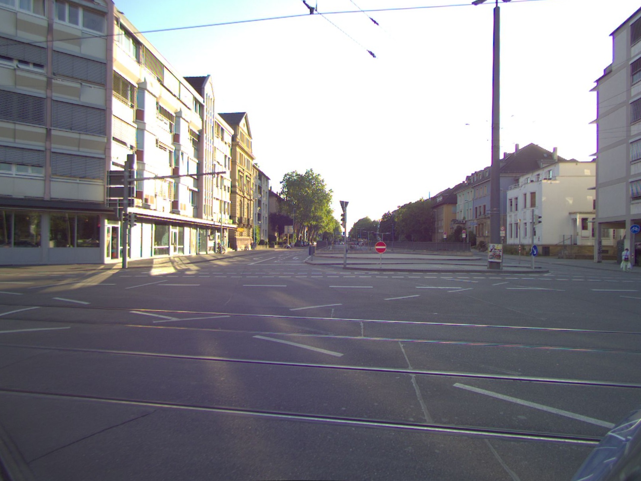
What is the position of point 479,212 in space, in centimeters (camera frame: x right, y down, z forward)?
(3093, -536, 7933)

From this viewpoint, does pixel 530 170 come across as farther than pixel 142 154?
Yes

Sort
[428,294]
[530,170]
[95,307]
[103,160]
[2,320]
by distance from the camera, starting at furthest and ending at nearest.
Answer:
[530,170] → [103,160] → [428,294] → [95,307] → [2,320]

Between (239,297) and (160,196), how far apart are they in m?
24.1

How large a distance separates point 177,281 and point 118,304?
5.36m

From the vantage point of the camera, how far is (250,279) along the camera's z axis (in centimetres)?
1481

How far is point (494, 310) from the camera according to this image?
29.8 ft

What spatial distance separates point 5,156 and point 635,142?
44.5 metres

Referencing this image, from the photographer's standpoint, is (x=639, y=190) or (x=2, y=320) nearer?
(x=2, y=320)

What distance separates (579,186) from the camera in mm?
50155

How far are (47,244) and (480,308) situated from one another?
24.9m

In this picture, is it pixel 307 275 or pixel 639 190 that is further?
pixel 639 190

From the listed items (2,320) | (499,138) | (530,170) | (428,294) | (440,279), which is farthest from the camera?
(530,170)

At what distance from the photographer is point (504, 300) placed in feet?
34.9

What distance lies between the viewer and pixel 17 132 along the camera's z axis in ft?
72.0

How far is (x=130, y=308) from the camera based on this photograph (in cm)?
839

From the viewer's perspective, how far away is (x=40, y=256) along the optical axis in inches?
920

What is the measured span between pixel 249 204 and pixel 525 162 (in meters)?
47.6

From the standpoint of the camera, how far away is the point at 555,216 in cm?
5034

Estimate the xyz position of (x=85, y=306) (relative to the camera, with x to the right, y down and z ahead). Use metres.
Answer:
(-5.24, 1.42, 8.60)

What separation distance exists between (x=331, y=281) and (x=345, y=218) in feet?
31.0

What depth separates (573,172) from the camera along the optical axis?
5033 cm

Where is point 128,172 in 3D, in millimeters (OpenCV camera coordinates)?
(-11581, -3902, 23340)
